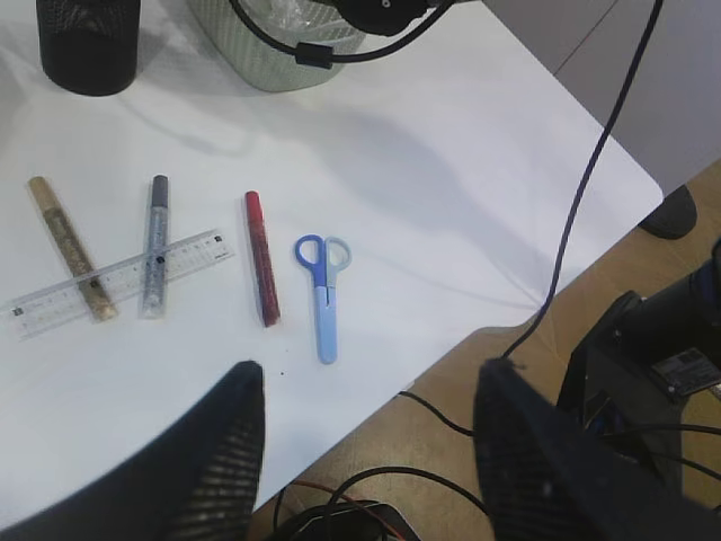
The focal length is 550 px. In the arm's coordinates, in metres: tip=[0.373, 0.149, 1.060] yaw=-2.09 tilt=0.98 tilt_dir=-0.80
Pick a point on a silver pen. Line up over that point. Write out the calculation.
Silver pen: pixel (153, 292)
Spot straight below the gripper: (184, 531)
Error right in the picture ≈ -0.050 m
Error up in the picture ≈ 0.158 m
Picture right, in the arm's axes = (cos(yaw), sin(yaw)) = (cos(-2.09), sin(-2.09)) = (-0.496, -0.868)
Picture up, in the arm's axes = (-sin(yaw), cos(yaw)) = (0.868, -0.496)
Move = error right × picture right + error up × picture up = -0.050 × (-0.496, -0.868) + 0.158 × (0.868, -0.496) = (0.162, -0.035) m
Target = tip + move = (0.373, 0.149) + (0.162, -0.035) = (0.535, 0.114) m
Distance to move = √(0.162² + (-0.035)²) = 0.166 m
Lined up to begin with (within 0.02 m)? 0.166 ≥ 0.02, so no
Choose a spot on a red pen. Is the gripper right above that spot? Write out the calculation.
Red pen: pixel (259, 241)
Spot straight below the gripper: (184, 531)
Error right in the picture ≈ 0.023 m
Error up in the picture ≈ 0.223 m
Picture right, in the arm's axes = (cos(yaw), sin(yaw)) = (cos(-2.09), sin(-2.09)) = (-0.496, -0.868)
Picture up, in the arm's axes = (-sin(yaw), cos(yaw)) = (0.868, -0.496)
Move = error right × picture right + error up × picture up = 0.023 × (-0.496, -0.868) + 0.223 × (0.868, -0.496) = (0.182, -0.131) m
Target = tip + move = (0.373, 0.149) + (0.182, -0.131) = (0.555, 0.018) m
Distance to move = √(0.182² + (-0.131)²) = 0.224 m
Lined up (within 0.02 m)? 0.224 ≥ 0.02, so no
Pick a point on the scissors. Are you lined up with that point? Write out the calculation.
Scissors: pixel (323, 271)
Spot straight below the gripper: (184, 531)
Error right in the picture ≈ 0.084 m
Error up in the picture ≈ 0.210 m
Picture right, in the arm's axes = (cos(yaw), sin(yaw)) = (cos(-2.09), sin(-2.09)) = (-0.496, -0.868)
Picture up, in the arm's axes = (-sin(yaw), cos(yaw)) = (0.868, -0.496)
Move = error right × picture right + error up × picture up = 0.084 × (-0.496, -0.868) + 0.210 × (0.868, -0.496) = (0.141, -0.177) m
Target = tip + move = (0.373, 0.149) + (0.141, -0.177) = (0.514, -0.028) m
Distance to move = √(0.141² + (-0.177)²) = 0.226 m
Lined up (within 0.02 m)? 0.226 ≥ 0.02, so no
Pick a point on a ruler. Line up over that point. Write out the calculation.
Ruler: pixel (36, 312)
Spot straight below the gripper: (184, 531)
Error right in the picture ≈ -0.122 m
Error up in the picture ≈ 0.132 m
Picture right, in the arm's axes = (cos(yaw), sin(yaw)) = (cos(-2.09), sin(-2.09)) = (-0.496, -0.868)
Picture up, in the arm's axes = (-sin(yaw), cos(yaw)) = (0.868, -0.496)
Move = error right × picture right + error up × picture up = -0.122 × (-0.496, -0.868) + 0.132 × (0.868, -0.496) = (0.175, 0.040) m
Target = tip + move = (0.373, 0.149) + (0.175, 0.040) = (0.548, 0.189) m
Distance to move = √(0.175² + 0.040²) = 0.180 m
Lined up to begin with (within 0.02 m)? 0.180 ≥ 0.02, so no
